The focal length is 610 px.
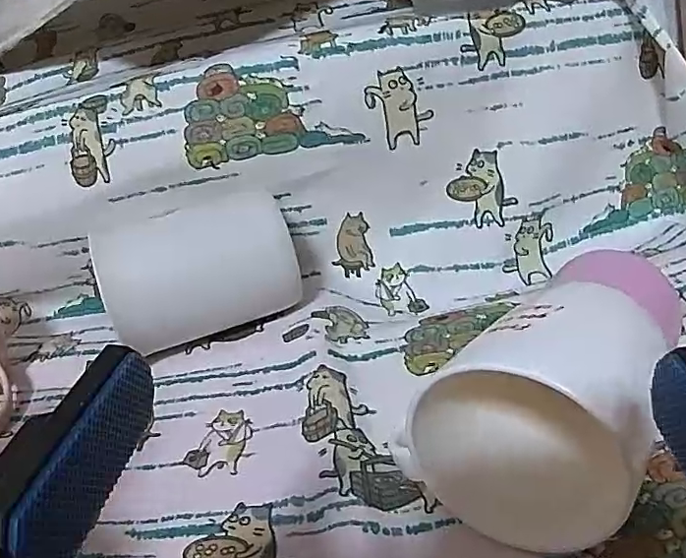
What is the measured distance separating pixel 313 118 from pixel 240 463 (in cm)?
20.6

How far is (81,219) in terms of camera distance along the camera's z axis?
369 millimetres

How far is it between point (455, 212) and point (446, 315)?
3.51 inches

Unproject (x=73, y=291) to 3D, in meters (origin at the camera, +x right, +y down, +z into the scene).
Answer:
(-0.194, 0.015, 0.406)

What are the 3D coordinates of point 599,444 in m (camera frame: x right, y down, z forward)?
(0.070, 0.049, 0.156)

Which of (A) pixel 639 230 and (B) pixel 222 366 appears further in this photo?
(A) pixel 639 230

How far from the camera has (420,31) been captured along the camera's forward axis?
13.54 inches

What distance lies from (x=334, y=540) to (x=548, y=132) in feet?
0.944

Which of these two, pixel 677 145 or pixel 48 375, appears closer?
pixel 48 375

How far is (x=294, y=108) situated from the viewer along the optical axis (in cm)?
35.5

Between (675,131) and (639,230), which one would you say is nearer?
(675,131)

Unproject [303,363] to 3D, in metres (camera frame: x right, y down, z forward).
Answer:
(-0.021, 0.044, 0.313)

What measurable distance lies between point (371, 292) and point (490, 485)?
0.725ft

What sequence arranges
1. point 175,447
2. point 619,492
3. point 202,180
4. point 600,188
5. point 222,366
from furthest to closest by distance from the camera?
point 600,188 → point 202,180 → point 222,366 → point 175,447 → point 619,492

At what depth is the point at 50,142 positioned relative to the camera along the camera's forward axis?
0.352 metres

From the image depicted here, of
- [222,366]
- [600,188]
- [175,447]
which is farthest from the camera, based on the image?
[600,188]

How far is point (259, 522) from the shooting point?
0.224 m

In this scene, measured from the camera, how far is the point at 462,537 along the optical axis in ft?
0.668

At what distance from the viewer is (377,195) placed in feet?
1.274

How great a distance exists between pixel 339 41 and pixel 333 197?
9.8 centimetres

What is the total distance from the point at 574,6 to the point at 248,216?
24.8 cm

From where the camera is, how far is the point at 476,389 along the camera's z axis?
0.579ft

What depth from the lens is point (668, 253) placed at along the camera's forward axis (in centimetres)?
34.5
